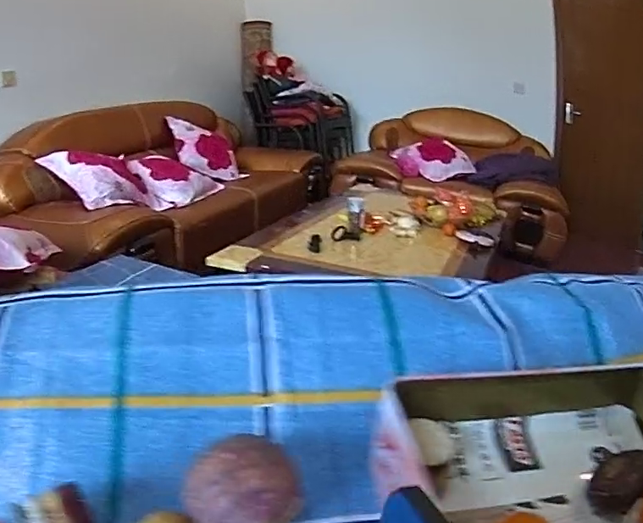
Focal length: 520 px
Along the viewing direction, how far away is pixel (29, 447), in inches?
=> 8.5 inches
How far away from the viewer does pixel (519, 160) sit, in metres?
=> 3.300 metres
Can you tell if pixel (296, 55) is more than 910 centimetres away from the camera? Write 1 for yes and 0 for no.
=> 0
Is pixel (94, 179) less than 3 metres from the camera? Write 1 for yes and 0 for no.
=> 1
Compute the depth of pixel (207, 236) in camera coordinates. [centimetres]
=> 225.0 centimetres
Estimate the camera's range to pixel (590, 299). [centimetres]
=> 35.1 centimetres
